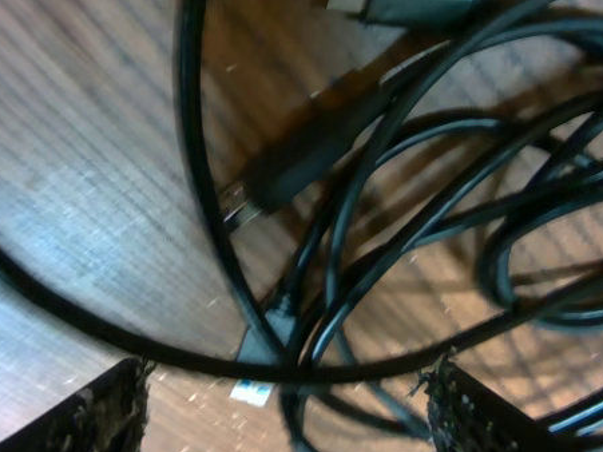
Estimate, in the real 3D scene, the distance from the spot at pixel x=266, y=332 to the spot at pixel x=258, y=185.
a. 7.8 cm b. 1.8 cm c. 2.9 cm d. 4.8 cm
-> d. 4.8 cm
What's the distance to the spot at pixel x=440, y=417 from the camera position?
a. 8.9 cm b. 16.0 cm
-> a. 8.9 cm
Tell me the distance from the viewpoint to the spot at pixel x=258, y=185.
a. 5.9 cm b. 10.2 cm
-> b. 10.2 cm
What is the depth value of the spot at pixel x=540, y=375?
a. 25.4 cm b. 15.5 cm c. 41.6 cm d. 68.1 cm
-> b. 15.5 cm
Checking: how far is the spot at pixel x=266, y=332 from my camera right now?
a. 2.8 cm b. 6.0 cm c. 12.7 cm
-> c. 12.7 cm
